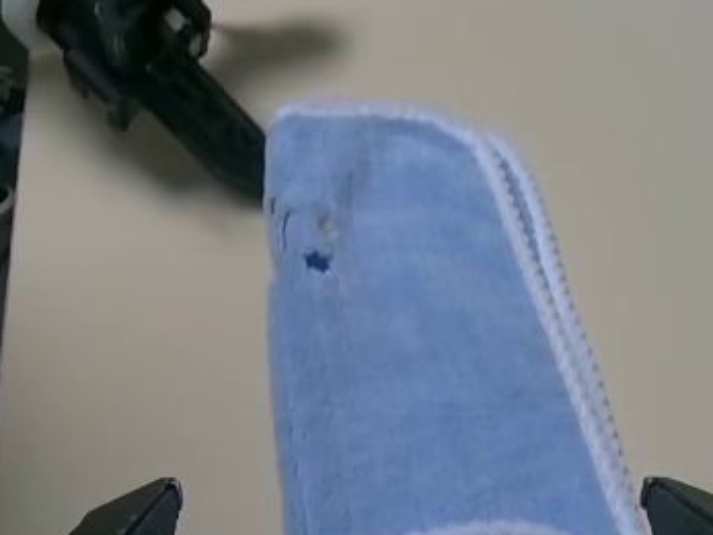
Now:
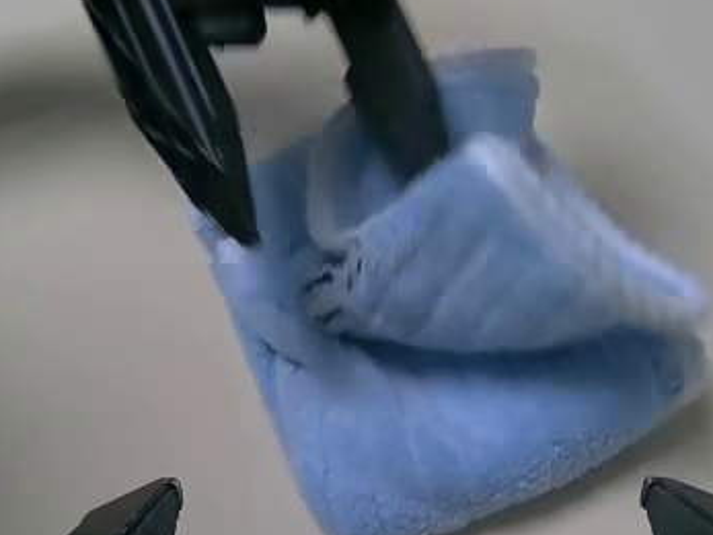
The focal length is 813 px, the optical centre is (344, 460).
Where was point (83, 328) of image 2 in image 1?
[119, 385]
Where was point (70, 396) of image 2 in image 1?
[95, 455]
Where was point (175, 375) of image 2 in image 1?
[198, 451]
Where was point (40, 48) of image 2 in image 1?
hidden
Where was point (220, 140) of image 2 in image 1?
moved
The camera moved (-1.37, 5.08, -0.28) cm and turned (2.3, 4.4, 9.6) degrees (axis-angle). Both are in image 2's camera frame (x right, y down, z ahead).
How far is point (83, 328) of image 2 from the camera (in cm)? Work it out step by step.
Same point in image 1: (119, 385)
Lens distortion: small
Corrected for the turn = (119, 385) rotated by (-2.3, -4.4, -9.6) degrees = (44, 461)
Disparity in y = 461 - 328 = 133 px
Pixels from centre = 461 - 460 = 1 px
Depth = (focal length * move down - pixels from centre * move ahead) / disparity = (813 * 5.08 - 1 * (-0.28)) / 133 = (4130.04 - (-0.28)) / 133 = 4130.32 / 133 = 31.1 cm
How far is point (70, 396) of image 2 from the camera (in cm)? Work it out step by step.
Same point in image 1: (95, 455)
Lens distortion: small
Corrected for the turn = (95, 455) rotated by (-2.3, -4.4, -9.6) degrees = (30, 536)
Disparity in y = 536 - 396 = 140 px
Pixels from centre = 536 - 460 = 76 px
Depth = (focal length * move down - pixels from centre * move ahead) / disparity = (813 * 5.08 - 76 * (-0.28)) / 140 = (4130.04 - (-21.28)) / 140 = 4151.32 / 140 = 29.7 cm
